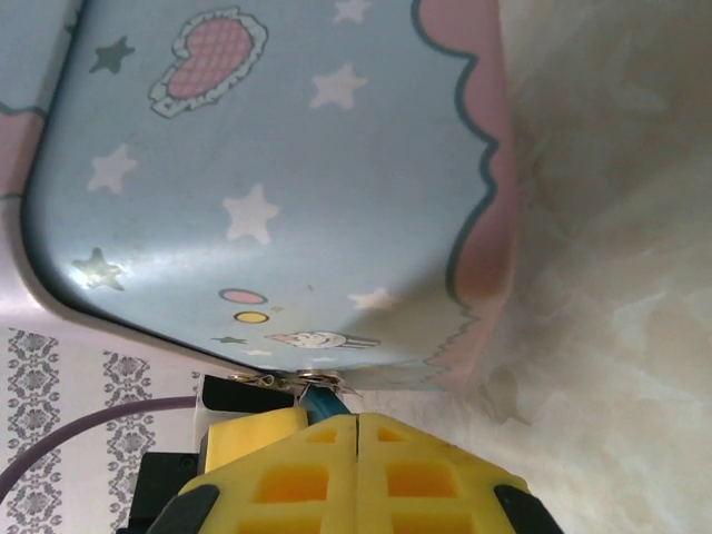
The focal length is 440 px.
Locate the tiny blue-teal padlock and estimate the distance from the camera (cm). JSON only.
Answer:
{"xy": [320, 402], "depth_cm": 11.4}

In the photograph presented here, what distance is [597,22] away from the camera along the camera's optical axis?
129mm

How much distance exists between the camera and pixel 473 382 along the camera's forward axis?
9.47 inches

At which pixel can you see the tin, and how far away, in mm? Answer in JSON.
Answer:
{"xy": [278, 167], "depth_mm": 49}

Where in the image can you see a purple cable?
[76,427]

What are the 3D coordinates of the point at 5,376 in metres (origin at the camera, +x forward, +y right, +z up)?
(0.672, -0.545, -0.163)

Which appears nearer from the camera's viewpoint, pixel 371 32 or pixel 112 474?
pixel 371 32

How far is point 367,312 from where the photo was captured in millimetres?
62

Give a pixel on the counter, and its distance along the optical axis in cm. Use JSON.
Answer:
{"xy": [623, 289], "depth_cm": 13.3}

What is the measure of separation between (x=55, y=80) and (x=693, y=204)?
0.442 feet

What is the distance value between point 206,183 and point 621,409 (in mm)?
146

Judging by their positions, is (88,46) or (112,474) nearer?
(88,46)

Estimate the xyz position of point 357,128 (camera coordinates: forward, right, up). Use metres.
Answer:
(0.048, 0.000, 0.016)

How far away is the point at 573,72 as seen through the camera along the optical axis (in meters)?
0.142

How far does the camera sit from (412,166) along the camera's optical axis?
47mm

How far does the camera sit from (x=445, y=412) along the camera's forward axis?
0.938 feet

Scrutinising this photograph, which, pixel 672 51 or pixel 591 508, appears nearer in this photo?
pixel 672 51

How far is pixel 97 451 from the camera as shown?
671 millimetres

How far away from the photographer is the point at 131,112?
0.177ft

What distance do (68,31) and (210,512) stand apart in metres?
0.068
